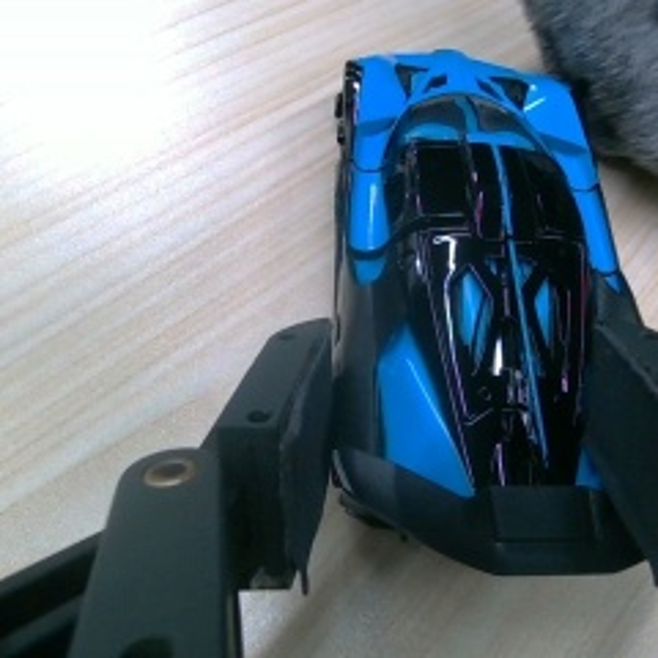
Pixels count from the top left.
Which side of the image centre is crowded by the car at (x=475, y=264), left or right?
Right.
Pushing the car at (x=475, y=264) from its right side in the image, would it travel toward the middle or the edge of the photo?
The middle.
